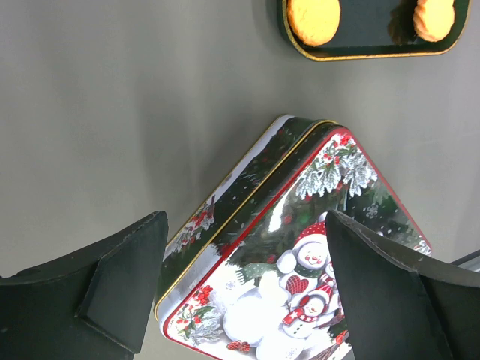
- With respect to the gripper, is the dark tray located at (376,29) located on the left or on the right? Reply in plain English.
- Aligning the TCP with the dark tray located at (376,29) requires a shift to the right.
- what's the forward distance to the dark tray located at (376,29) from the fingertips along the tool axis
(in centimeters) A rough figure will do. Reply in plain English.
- Only counting the approach direction, the dark tray located at (376,29) is forward of the fingertip plane by 17cm.
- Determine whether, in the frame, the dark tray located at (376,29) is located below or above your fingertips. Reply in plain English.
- The dark tray located at (376,29) appears above the fingertips in the frame.
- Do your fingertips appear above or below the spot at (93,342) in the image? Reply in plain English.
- In the image, the fingertips are above the spot at (93,342).
